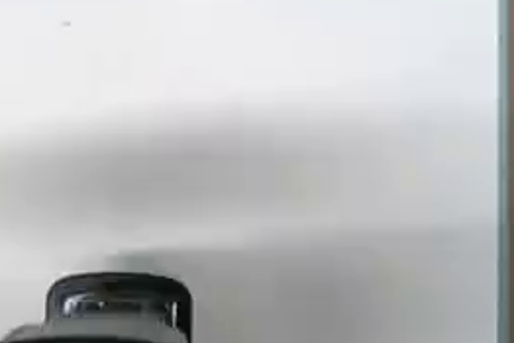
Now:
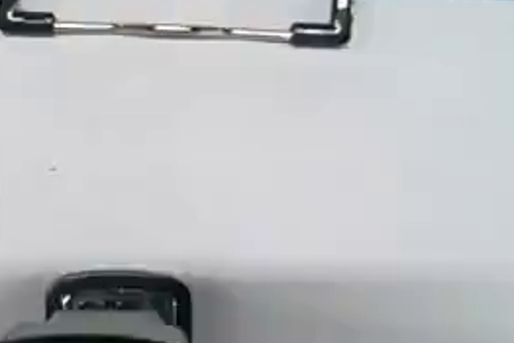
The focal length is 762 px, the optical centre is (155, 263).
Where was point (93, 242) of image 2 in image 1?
[110, 81]
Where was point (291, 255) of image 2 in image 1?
[275, 67]
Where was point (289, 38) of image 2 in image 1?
out of view
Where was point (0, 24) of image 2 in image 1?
out of view
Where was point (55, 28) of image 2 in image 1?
out of view
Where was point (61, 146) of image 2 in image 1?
[71, 3]
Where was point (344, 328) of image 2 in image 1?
[325, 121]
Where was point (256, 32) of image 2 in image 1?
out of view
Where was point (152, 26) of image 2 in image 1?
out of view
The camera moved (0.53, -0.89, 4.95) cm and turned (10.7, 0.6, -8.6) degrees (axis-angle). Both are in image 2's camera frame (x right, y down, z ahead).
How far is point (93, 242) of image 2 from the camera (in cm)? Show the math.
Same point in image 1: (110, 81)
Lens distortion: small
Without the rotation = (110, 81) rotated by (-10.7, -0.6, 8.6) degrees = (120, 221)
Disparity in x = 120 - 93 = 27 px
Pixels from centre = 120 - 155 = -35 px
Depth = (focal length · move right - pixels from centre · move ahead) / disparity = (762 · 0.53 - (-35) · 4.95) / 27 = (403.86 - (-173.25)) / 27 = 577.11 / 27 = 21.4 cm
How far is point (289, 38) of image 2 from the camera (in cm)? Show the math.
Same point in image 1: out of view, so can't triangulate
Depth by eye ≈ 20.5 cm
